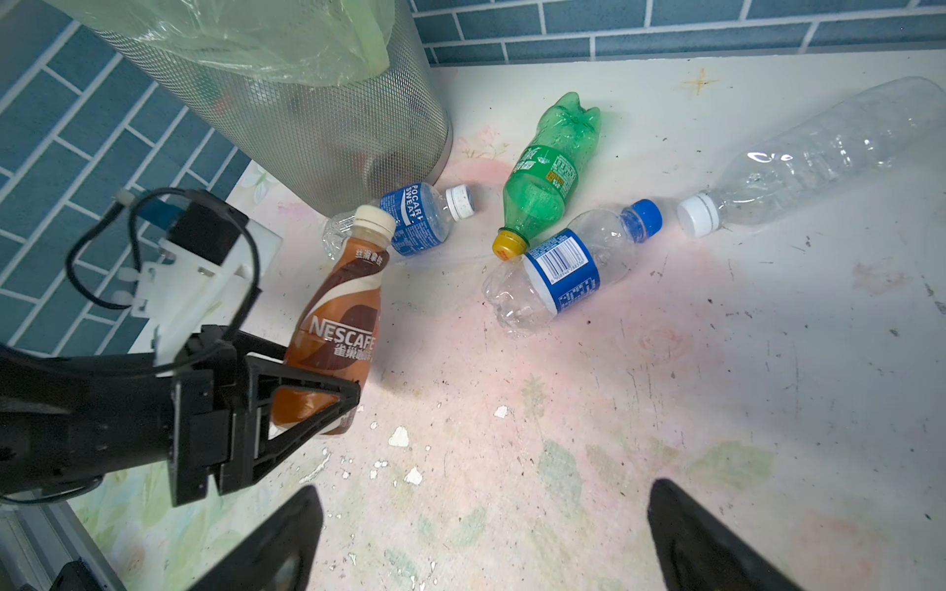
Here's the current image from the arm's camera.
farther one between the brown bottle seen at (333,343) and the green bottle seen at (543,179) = green bottle
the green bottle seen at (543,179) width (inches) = 2.2
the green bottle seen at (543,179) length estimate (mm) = 161
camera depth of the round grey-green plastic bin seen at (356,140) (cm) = 33.0
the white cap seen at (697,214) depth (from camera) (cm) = 27.0
